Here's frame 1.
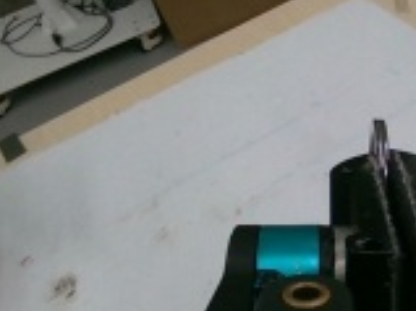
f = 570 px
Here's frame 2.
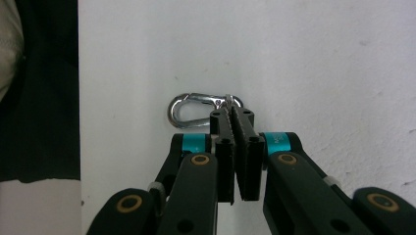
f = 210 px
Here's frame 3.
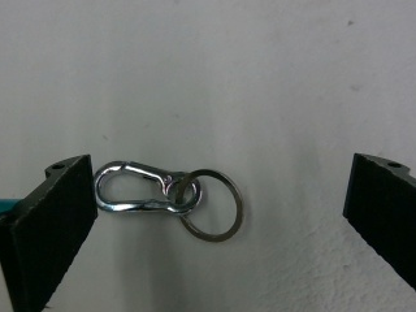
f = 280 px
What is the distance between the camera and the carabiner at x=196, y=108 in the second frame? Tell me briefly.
That's 14.0cm.

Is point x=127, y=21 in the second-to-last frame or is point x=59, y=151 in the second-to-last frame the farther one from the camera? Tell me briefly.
I'd go with point x=59, y=151 in the second-to-last frame.

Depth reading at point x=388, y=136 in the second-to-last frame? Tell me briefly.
I'd say 11.7cm.

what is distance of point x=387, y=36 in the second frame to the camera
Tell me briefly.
I'd say 12.4cm.

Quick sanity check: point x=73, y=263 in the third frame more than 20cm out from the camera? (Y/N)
N

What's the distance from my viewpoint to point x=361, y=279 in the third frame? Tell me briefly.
Roughly 11.6cm.

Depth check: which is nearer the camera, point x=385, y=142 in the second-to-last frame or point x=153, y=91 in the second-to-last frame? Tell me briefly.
That would be point x=385, y=142 in the second-to-last frame.

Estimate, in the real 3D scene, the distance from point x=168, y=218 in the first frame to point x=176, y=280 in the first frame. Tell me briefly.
They're about 5.8cm apart.

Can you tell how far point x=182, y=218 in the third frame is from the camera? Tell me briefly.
It's roughly 12.2cm from the lens.

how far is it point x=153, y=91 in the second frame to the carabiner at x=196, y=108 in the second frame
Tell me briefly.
It comes to 3.3cm.

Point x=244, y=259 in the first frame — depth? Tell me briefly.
It's about 8.7cm away.

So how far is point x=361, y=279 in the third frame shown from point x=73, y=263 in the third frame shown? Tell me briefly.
About 12.1cm, straight-line.

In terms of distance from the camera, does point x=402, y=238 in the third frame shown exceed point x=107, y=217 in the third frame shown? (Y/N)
N

